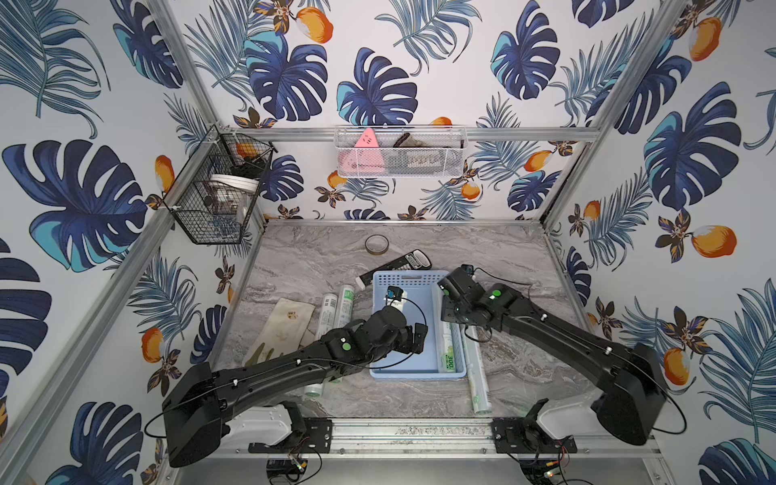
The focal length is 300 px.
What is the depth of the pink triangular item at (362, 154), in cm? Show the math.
Endpoints: (362, 133), (362, 175)
Real span ≈ 12.2 cm
Apparent span = 175 - 133 = 42 px
Distance from the camera = focal length × real span / apparent span = 300 × 12.2 / 42 = 87.1 cm
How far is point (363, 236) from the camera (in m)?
1.191
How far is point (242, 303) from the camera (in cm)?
100.9
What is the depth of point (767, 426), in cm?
52.4
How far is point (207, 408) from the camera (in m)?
0.406
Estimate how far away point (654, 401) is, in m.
0.444
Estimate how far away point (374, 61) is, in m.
0.813
